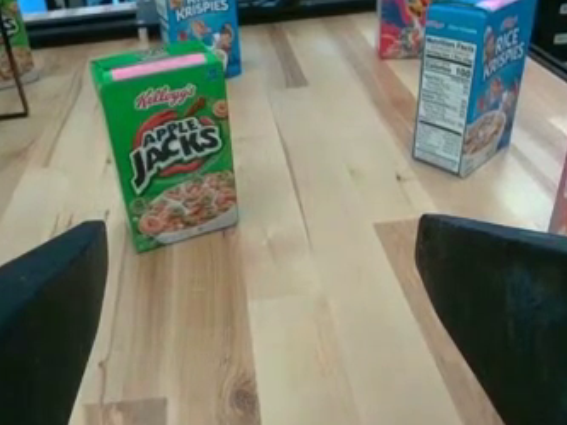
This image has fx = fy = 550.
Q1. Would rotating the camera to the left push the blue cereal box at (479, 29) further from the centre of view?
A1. yes

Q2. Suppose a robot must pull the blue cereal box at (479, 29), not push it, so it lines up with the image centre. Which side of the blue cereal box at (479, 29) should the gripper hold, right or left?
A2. left

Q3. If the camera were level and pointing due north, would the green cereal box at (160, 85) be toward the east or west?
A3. west

